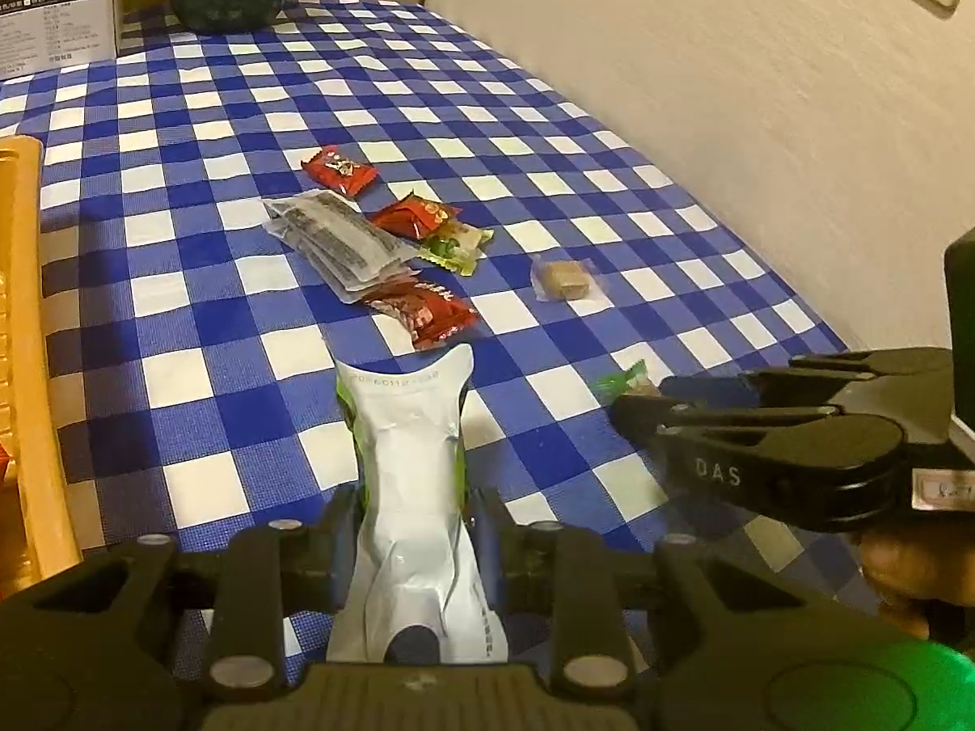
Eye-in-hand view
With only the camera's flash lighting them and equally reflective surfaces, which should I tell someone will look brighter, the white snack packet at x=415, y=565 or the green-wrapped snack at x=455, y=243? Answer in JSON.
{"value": "the white snack packet"}
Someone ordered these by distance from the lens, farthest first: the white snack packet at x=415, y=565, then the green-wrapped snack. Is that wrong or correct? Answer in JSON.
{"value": "wrong"}
